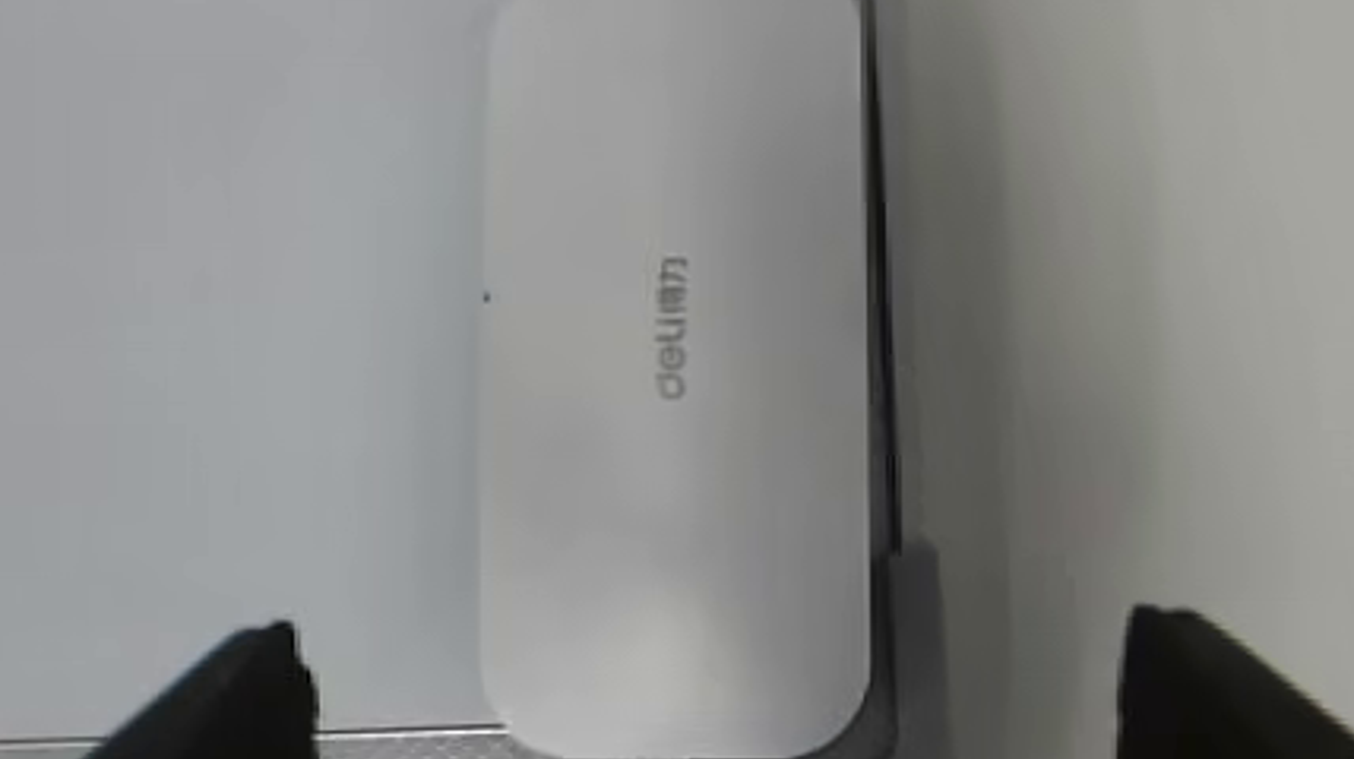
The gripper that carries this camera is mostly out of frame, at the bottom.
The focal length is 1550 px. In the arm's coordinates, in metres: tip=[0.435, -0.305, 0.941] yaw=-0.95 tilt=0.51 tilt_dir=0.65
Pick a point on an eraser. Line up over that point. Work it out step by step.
Eraser: at (669, 346)
Where the gripper would land: (705, 625)
Error right in the image ≈ -0.005 m
Error up in the image ≈ 0.044 m
Image right, in the arm's axes = (cos(yaw), sin(yaw)) = (cos(-0.95), sin(-0.95)) = (0.582, -0.813)
Image up, in the arm's axes = (-sin(yaw), cos(yaw)) = (0.813, 0.582)
Move = error right · image right + error up · image up = -0.005 · (0.582, -0.813) + 0.044 · (0.813, 0.582) = (0.033, 0.030) m
Goal = tip + move = (0.435, -0.305) + (0.033, 0.030) = (0.468, -0.275) m
Distance to move = √(0.033² + 0.030²) = 0.045 m
Lined up before moving (within 0.02 m)? 0.045 ≥ 0.02, so no
